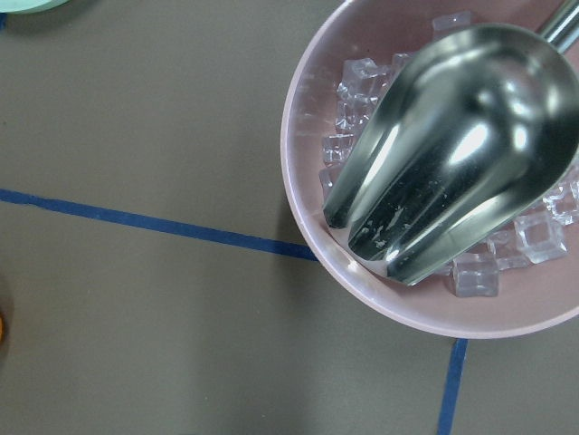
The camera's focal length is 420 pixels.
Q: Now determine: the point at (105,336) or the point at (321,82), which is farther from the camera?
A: The point at (105,336).
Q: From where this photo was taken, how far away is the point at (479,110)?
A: 222 millimetres.
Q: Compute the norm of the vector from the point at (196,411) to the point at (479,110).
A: 288 millimetres.
